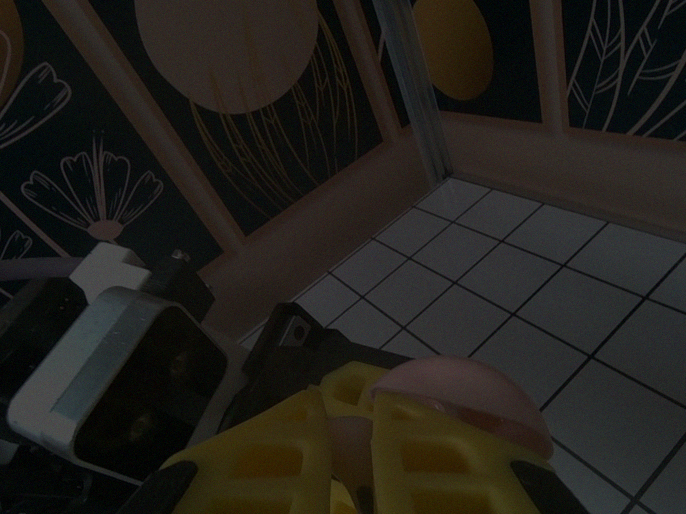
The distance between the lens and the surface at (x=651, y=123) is 48.7 cm.
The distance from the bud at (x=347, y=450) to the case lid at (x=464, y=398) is 3.1 cm.
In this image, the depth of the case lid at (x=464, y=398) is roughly 10.3 cm.
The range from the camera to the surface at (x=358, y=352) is 14.7 cm.
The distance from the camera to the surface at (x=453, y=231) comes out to 68.4 cm.
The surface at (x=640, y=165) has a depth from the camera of 52.7 cm.
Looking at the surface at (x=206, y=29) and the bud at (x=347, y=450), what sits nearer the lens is the bud at (x=347, y=450).
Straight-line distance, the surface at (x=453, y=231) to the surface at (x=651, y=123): 28.9 cm.
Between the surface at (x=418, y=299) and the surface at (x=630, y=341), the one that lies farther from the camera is the surface at (x=418, y=299).
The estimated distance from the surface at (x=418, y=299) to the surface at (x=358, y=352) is 47.1 cm.
